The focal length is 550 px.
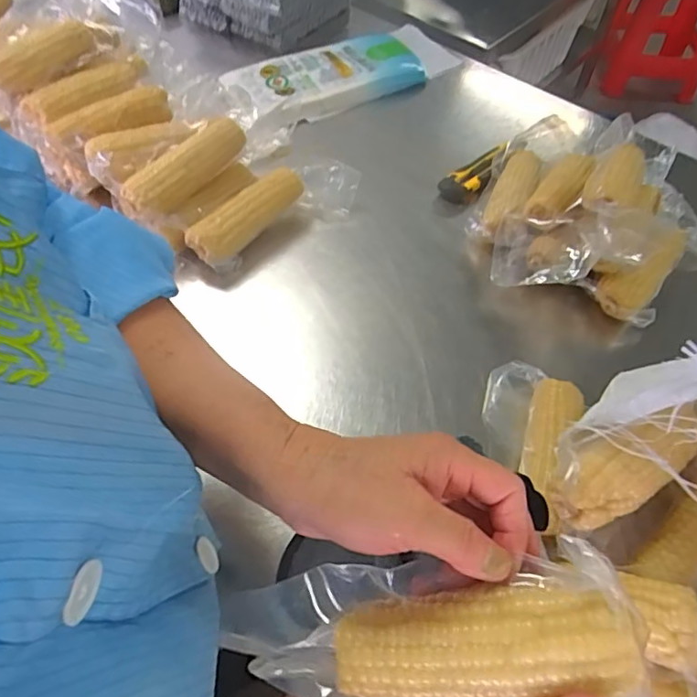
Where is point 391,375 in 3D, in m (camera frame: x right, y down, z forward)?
(0.043, 0.025, 0.550)

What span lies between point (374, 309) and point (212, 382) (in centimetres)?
31.7

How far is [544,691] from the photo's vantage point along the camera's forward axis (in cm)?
24.4

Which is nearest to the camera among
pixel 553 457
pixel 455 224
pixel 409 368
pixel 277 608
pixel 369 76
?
pixel 277 608

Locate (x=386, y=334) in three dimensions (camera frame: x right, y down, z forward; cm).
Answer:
(4.1, -1.6, 57.5)

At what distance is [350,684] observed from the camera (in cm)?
27.7

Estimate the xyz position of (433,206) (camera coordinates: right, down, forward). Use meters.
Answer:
(0.108, -0.182, 0.675)

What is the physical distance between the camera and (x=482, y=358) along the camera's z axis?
0.56m

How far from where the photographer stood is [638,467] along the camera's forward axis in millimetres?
393

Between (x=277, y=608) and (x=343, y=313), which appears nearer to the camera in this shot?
(x=277, y=608)

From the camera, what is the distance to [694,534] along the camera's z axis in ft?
1.32

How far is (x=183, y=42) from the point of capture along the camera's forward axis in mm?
953

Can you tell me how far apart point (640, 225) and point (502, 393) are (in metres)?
0.21

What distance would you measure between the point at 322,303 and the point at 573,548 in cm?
39.6

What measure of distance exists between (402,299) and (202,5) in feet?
2.21

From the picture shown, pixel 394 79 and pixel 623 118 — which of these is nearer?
pixel 623 118

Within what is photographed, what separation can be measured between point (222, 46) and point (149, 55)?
14.2 cm

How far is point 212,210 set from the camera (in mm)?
594

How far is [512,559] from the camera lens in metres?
0.27

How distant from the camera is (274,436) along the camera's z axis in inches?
10.94

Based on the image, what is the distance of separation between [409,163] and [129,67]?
0.39 m

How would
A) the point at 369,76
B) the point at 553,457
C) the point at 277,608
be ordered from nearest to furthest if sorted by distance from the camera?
the point at 277,608 < the point at 553,457 < the point at 369,76

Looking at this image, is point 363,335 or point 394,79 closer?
point 363,335
